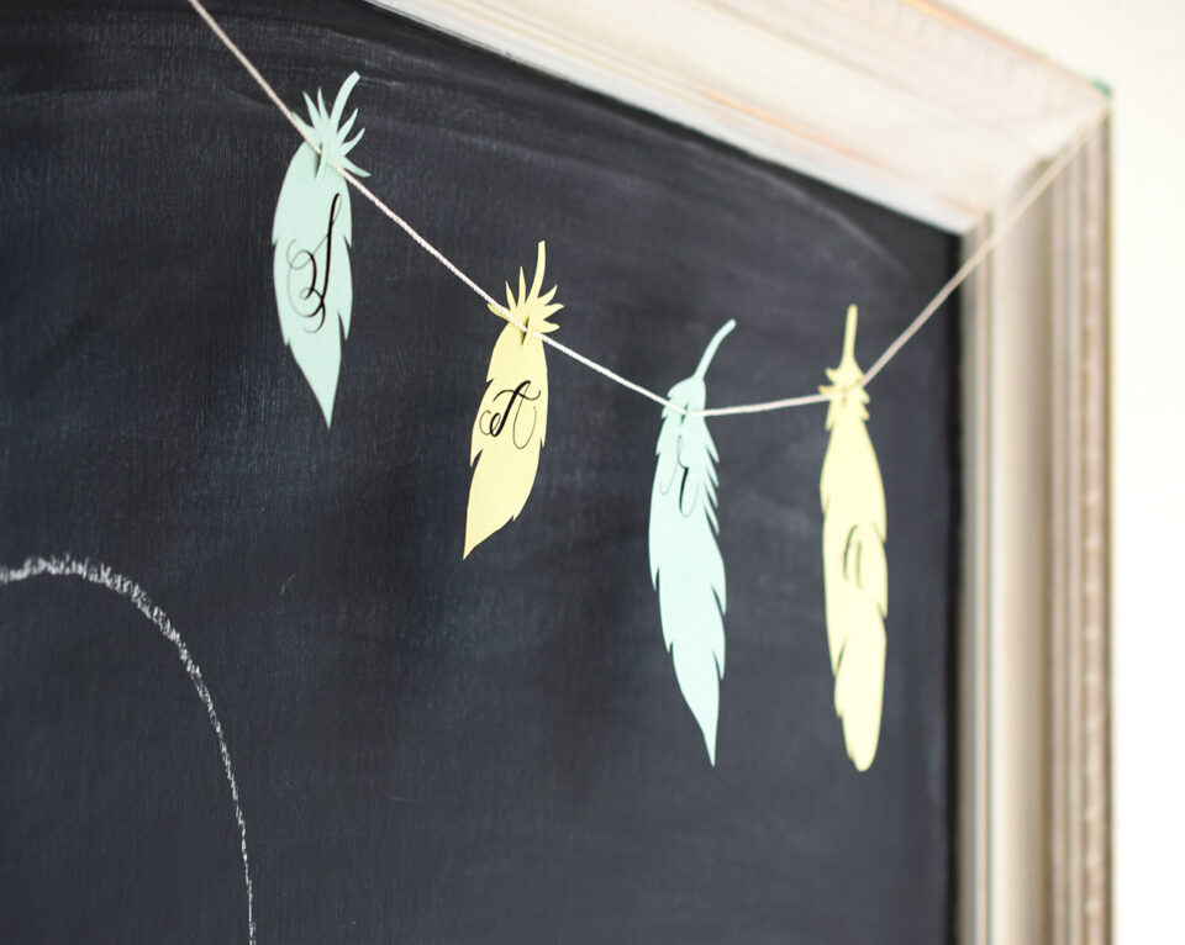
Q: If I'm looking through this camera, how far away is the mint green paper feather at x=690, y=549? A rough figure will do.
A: Approx. 57 cm
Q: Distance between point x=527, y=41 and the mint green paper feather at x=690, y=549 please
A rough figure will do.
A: Approx. 18 cm
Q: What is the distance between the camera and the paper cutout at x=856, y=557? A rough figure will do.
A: Approx. 63 cm
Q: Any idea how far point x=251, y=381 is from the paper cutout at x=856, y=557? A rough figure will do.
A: Approx. 26 cm
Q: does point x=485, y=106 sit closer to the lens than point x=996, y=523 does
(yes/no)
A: Yes
